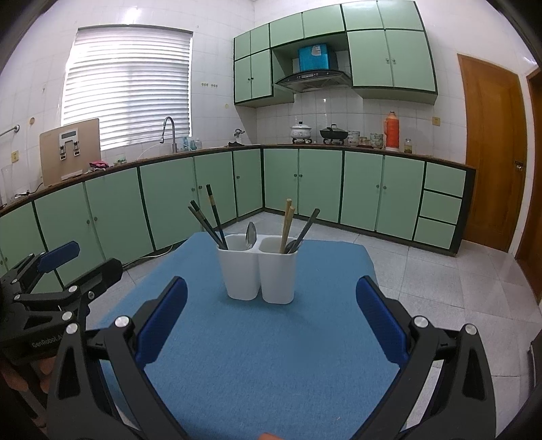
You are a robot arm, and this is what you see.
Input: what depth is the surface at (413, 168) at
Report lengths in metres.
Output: 1.34
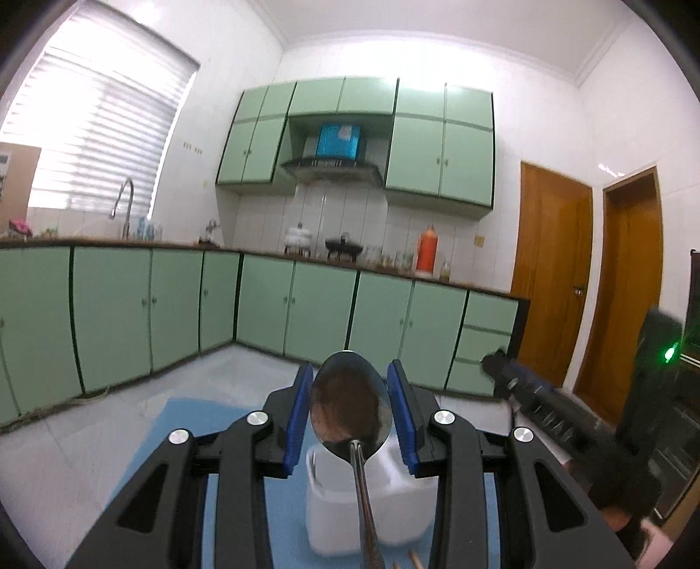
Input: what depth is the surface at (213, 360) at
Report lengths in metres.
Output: 1.69
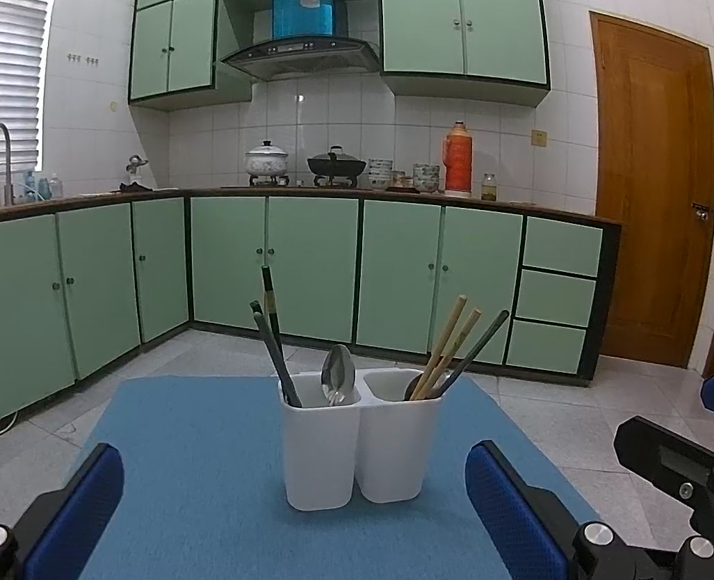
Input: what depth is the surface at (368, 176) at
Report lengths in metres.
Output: 2.13
